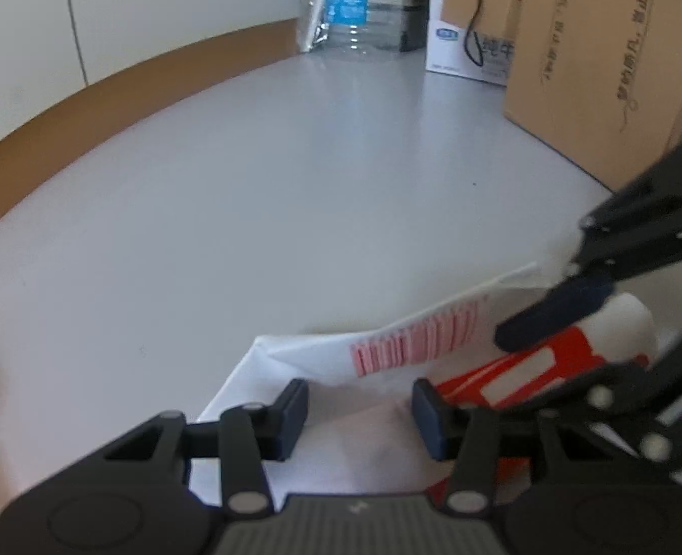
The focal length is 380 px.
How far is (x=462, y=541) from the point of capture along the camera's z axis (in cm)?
4.4

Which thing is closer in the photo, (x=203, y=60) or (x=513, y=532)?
(x=513, y=532)

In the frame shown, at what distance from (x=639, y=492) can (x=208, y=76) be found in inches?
30.46

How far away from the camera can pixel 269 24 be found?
66.5 centimetres

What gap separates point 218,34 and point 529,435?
2.497ft

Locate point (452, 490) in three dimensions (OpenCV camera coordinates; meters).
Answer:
(0.021, 0.040, 0.059)

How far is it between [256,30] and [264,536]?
0.839m

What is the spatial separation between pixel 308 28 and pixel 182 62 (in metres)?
0.363

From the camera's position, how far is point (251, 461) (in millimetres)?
73

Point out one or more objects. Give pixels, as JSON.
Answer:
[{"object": "small white carton", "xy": [448, 51]}, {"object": "clear water bottle", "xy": [356, 3]}, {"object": "large cardboard box", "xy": [609, 48]}]

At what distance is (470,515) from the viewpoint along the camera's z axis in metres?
0.052

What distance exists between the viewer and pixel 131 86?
48.6 centimetres

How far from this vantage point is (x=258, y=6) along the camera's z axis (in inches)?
24.03

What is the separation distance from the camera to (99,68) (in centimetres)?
41.9

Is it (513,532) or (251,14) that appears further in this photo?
(251,14)

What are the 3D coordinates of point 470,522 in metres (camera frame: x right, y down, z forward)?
(0.021, 0.040, 0.048)

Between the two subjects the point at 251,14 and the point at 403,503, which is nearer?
the point at 403,503

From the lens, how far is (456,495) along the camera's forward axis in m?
0.058
